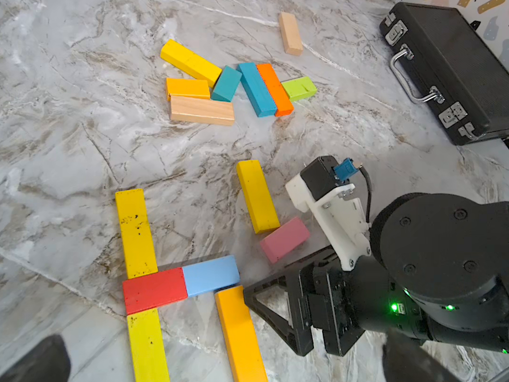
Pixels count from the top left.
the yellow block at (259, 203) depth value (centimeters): 39.5
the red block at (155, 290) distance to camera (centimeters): 31.4
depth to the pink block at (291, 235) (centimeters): 38.7
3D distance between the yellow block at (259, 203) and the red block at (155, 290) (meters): 0.156
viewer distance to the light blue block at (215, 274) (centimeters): 33.8
